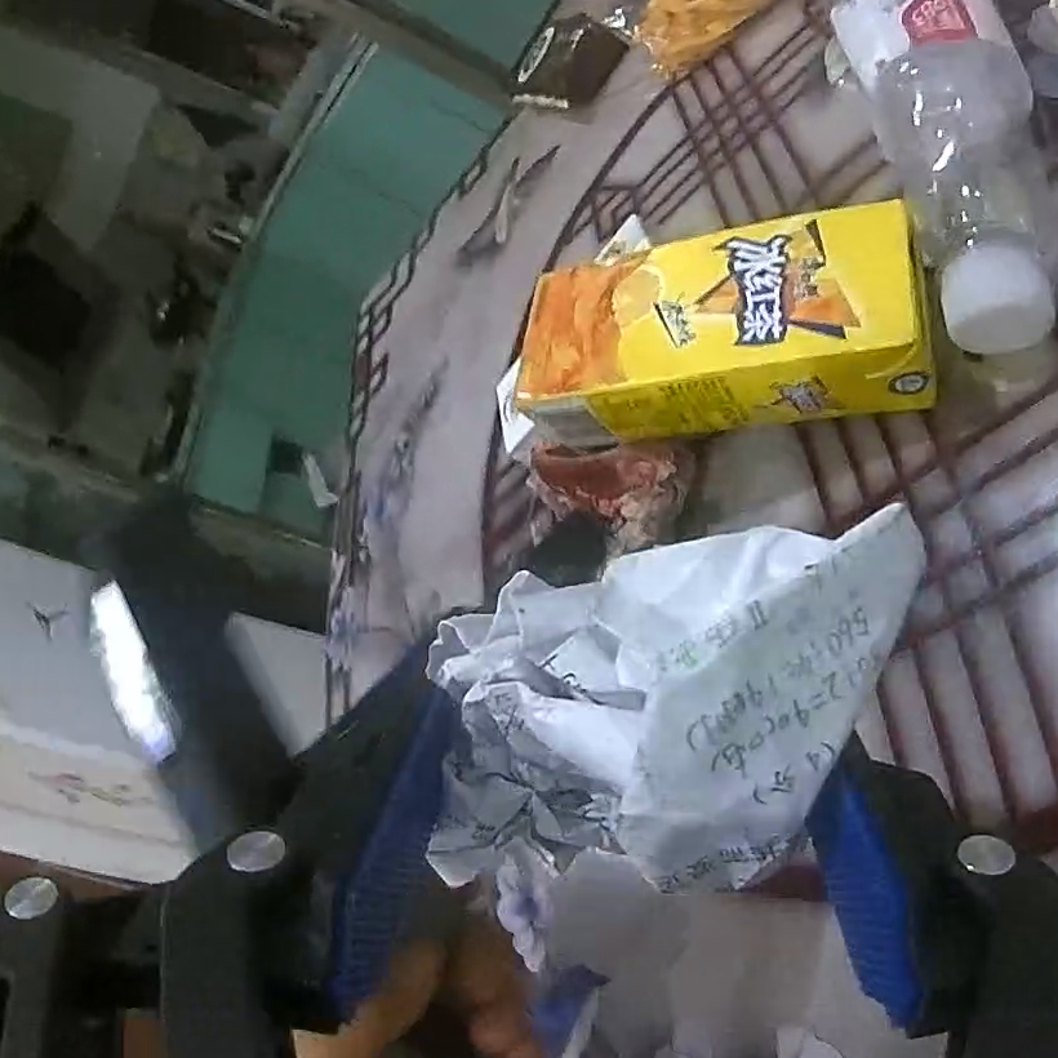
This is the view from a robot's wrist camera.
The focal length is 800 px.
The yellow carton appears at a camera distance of 8.9 inches.
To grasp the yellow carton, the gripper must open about 2.5 inches.
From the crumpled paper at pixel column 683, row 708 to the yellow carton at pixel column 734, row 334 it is 6.1 inches.
